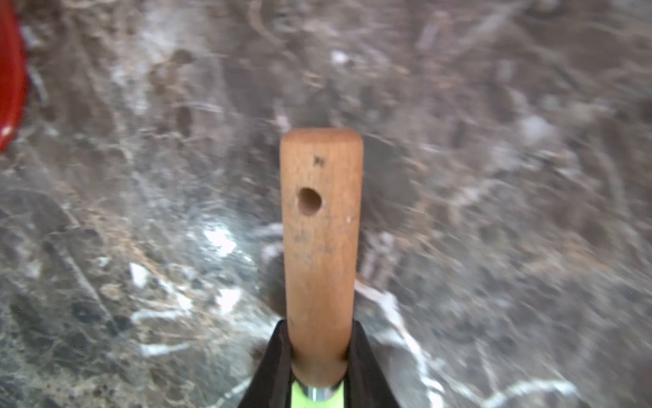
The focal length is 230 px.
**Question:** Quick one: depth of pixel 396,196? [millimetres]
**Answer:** Depth: 92 millimetres.

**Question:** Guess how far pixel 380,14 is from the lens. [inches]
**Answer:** Looks like 3.1 inches.

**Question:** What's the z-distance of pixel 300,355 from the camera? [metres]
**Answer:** It's about 0.074 metres away.

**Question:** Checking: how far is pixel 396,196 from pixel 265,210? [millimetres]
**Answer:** My estimate is 53 millimetres.

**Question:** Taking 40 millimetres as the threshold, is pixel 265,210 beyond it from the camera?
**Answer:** Yes

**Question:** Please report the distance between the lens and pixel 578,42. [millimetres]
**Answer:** Around 81 millimetres.

